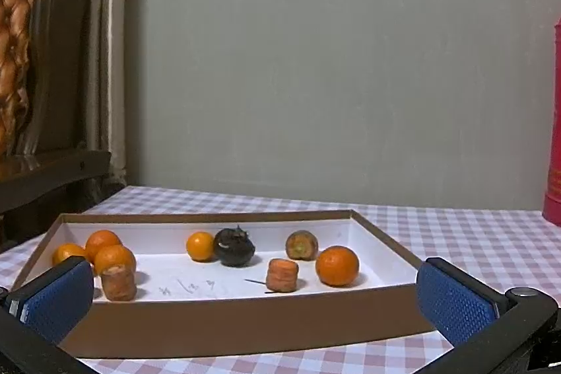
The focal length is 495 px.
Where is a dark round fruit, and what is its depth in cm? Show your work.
Location: (233, 247)
Edge pixels: (213, 246), (254, 246)
Size in the image = 254 − 213 = 41 px
True size ≈ 4.1 cm
Depth = focal length × true size ÷ size in the image = 495 × 4.1 ÷ 41 = 49.5 cm
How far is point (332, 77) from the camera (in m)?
0.77
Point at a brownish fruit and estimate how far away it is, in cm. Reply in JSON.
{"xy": [301, 244], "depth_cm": 50.8}
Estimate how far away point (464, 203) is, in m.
0.74
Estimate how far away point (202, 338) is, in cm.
31.8
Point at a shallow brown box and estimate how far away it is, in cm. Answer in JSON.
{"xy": [230, 323], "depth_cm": 32.0}
